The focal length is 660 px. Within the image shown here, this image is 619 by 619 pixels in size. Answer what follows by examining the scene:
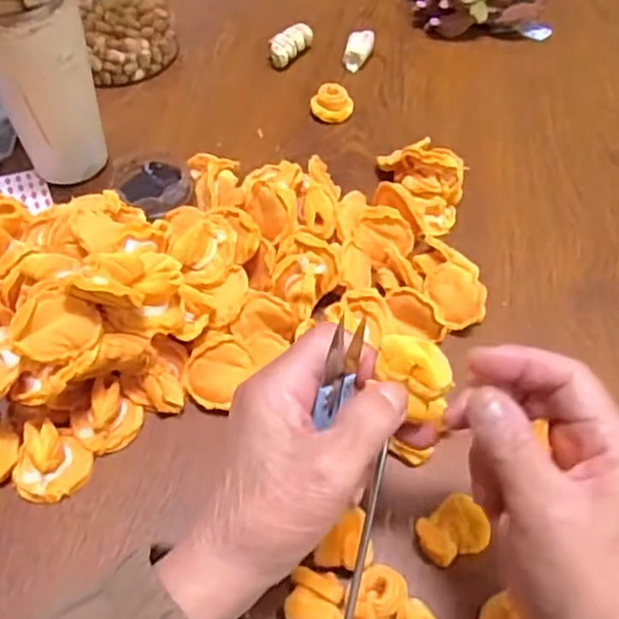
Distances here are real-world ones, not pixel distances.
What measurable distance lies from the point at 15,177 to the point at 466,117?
41.3 cm

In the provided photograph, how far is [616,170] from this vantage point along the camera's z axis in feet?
1.918

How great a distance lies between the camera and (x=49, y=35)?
450 millimetres

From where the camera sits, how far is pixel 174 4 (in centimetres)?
71.9

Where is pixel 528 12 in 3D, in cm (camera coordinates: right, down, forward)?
(23.3, -31.6, 70.1)

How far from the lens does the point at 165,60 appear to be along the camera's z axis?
25.98 inches

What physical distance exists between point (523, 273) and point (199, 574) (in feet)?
1.168

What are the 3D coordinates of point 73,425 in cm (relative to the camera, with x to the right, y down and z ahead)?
(-15.2, 7.5, 42.5)

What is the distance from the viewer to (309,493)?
0.256 m

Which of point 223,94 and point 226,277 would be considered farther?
point 223,94

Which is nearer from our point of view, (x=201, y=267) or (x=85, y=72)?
(x=201, y=267)

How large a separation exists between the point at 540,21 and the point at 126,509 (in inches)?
25.80

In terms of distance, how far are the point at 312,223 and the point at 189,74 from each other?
0.887 ft

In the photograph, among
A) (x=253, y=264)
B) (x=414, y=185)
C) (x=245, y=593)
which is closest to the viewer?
(x=245, y=593)

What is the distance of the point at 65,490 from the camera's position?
0.403m

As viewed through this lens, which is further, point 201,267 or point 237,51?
point 237,51

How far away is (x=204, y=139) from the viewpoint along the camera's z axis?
1.967 feet

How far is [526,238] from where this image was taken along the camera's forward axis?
1.764 ft

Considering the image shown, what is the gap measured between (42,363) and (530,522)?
0.273 metres

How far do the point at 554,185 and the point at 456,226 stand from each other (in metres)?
0.104

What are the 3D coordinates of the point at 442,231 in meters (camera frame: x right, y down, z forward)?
(0.108, -0.063, 0.535)

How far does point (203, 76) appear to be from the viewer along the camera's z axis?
662 mm

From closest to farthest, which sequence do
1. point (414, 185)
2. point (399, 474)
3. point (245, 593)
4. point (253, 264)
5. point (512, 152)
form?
1. point (245, 593)
2. point (399, 474)
3. point (253, 264)
4. point (414, 185)
5. point (512, 152)
